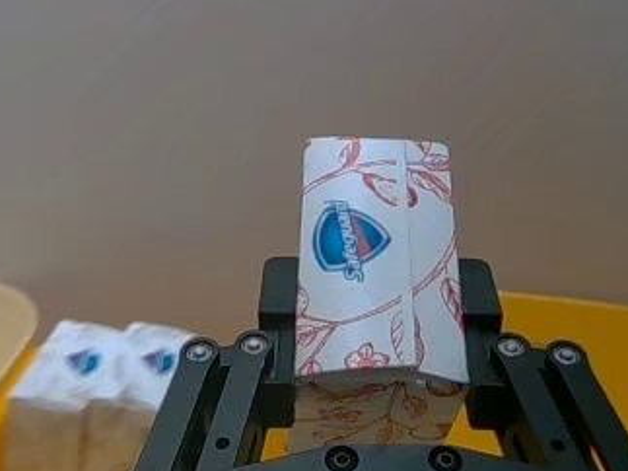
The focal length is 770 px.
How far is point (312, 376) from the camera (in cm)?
14.7
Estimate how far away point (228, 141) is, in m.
0.421
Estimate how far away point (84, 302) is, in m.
0.469
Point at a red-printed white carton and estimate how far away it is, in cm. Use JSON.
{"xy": [380, 339], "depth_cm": 14.9}
